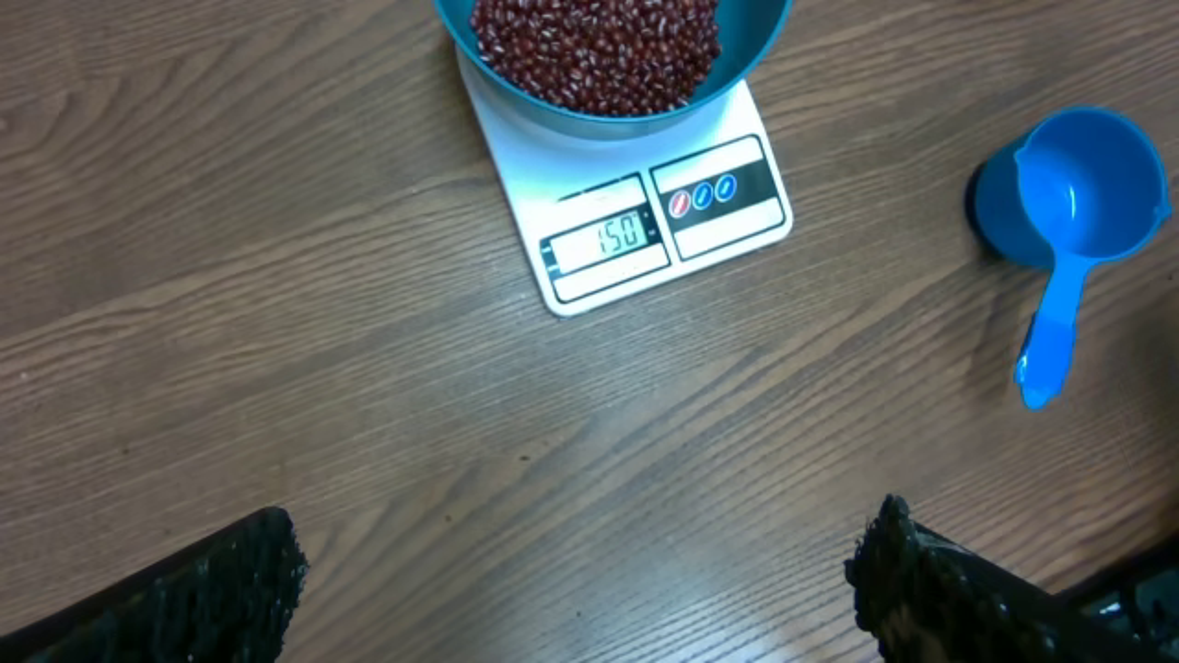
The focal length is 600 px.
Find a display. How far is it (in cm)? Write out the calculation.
Position in the image: (612, 238)
Edge pixels: (557, 256), (644, 226)
Size in pixels = sqrt((644 - 557)**2 + (256 - 226)**2) = 92 px
Actual size ~ 5.2 cm
Depth = focal length * actual size / size in pixels = 600 * 5.2 / 92 = 33.9 cm
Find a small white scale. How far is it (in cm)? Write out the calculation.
Position in the image: (660, 203)
Edge pixels: (505, 189), (753, 99)
Size in pixels = sqrt((753 - 505)**2 + (189 - 99)**2) = 264 px
Actual size ~ 15.1 cm
Depth = focal length * actual size / size in pixels = 600 * 15.1 / 264 = 34.3 cm
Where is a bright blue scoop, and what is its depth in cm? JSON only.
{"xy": [1071, 199], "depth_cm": 37.3}
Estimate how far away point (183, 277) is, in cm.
33.3
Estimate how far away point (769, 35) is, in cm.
26.3
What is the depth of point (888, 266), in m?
0.365
